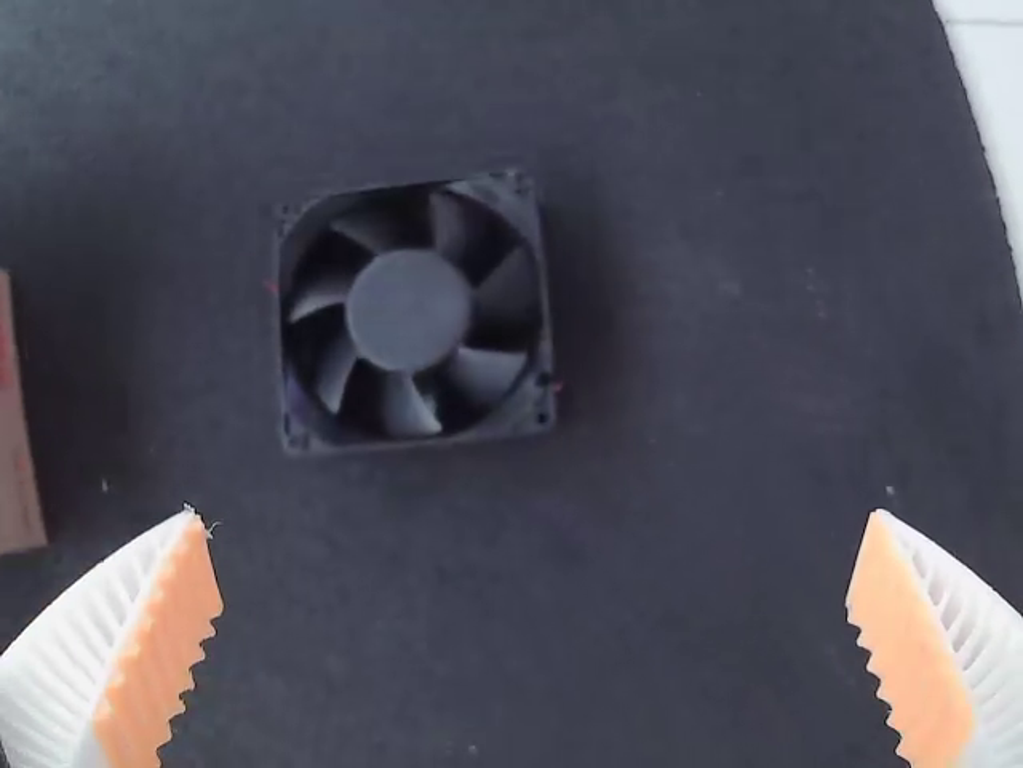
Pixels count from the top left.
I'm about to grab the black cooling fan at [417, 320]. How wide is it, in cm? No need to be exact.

9 cm

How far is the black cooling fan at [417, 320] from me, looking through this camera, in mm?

299 mm

